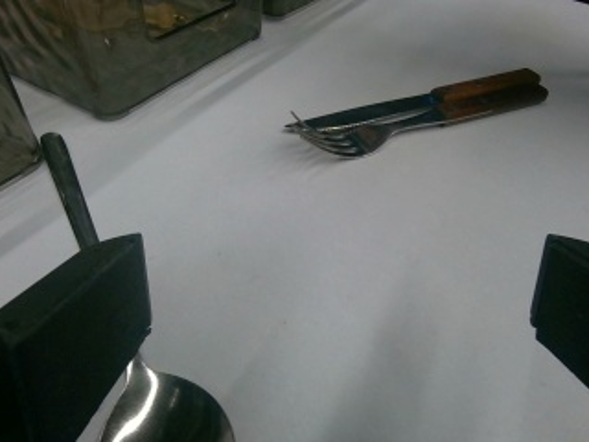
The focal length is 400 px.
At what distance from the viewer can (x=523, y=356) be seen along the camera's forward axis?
14.7 centimetres

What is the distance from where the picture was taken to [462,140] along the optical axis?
0.237m

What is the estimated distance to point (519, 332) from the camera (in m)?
0.153

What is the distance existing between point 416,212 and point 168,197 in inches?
4.61

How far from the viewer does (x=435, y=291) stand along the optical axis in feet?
0.531

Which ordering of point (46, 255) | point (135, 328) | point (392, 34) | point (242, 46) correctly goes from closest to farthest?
point (135, 328) → point (46, 255) → point (242, 46) → point (392, 34)

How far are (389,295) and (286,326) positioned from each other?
0.144ft

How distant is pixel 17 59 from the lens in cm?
21.7

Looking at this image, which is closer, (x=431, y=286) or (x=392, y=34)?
(x=431, y=286)

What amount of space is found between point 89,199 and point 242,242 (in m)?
0.071

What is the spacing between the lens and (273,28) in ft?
1.026

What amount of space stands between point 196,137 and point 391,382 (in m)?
0.152

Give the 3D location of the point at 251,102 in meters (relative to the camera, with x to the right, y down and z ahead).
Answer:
(-0.026, -0.071, 0.240)

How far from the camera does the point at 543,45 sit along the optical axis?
35.7 cm

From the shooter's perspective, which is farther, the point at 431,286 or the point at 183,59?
the point at 183,59

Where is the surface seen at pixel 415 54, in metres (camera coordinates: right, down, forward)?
(0.095, -0.132, 0.312)

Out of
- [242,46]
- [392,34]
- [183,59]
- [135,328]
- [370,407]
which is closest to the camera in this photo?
[135,328]

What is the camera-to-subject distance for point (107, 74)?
7.75 inches

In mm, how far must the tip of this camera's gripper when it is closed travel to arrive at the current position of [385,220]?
80

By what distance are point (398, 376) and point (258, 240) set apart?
0.076 metres

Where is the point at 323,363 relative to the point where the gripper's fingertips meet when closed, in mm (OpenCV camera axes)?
(-3, 43, 25)

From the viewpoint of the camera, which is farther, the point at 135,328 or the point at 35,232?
the point at 35,232

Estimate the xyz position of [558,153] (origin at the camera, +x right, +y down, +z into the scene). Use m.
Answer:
(0.162, -0.041, 0.239)

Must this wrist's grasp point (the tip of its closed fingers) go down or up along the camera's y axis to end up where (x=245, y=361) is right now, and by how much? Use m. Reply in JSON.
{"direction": "down", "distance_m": 0.041}

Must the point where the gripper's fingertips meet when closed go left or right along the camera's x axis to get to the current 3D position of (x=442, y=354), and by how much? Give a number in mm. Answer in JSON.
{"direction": "right", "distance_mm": 41}

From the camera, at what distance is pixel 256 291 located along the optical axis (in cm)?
15.3

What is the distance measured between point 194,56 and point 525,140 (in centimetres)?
21.1
